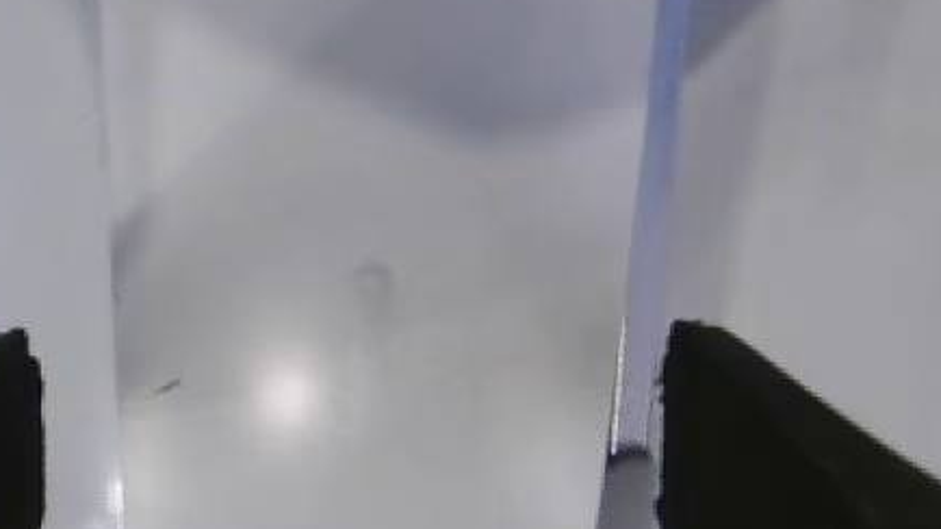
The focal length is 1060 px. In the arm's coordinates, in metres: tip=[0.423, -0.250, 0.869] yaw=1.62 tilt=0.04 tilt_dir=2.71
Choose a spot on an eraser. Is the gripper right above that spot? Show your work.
Eraser: at (376, 215)
Spot straight below the gripper: (347, 372)
Error right in the image ≈ 0.003 m
Error up in the image ≈ 0.020 m
Image right, in the arm's axes = (cos(yaw), sin(yaw)) = (cos(1.62), sin(1.62)) = (-0.049, 0.999)
Image up, in the arm's axes = (-sin(yaw), cos(yaw)) = (-0.999, -0.049)
Move = error right · image right + error up · image up = 0.003 · (-0.049, 0.999) + 0.020 · (-0.999, -0.049) = (-0.020, 0.002) m
Goal = tip + move = (0.423, -0.250) + (-0.020, 0.002) = (0.403, -0.248) m
Length of the move = √((-0.020)² + 0.002²) = 0.02010 m
Lined up (within 0.02 m)? 0.02010 ≥ 0.02, so no
